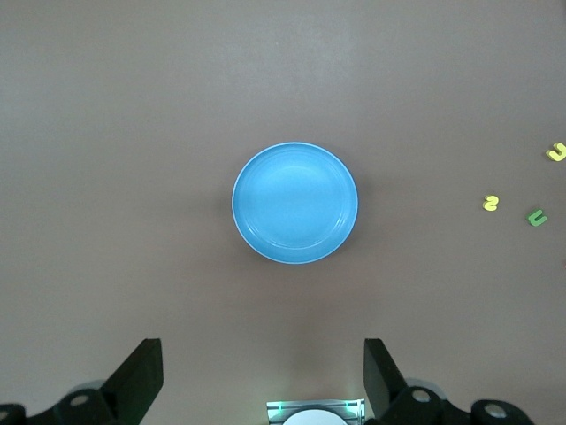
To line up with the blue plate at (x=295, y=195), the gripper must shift right.
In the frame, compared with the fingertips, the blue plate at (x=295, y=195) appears higher.
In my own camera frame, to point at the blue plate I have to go up.
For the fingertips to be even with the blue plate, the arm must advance 15.5 in.
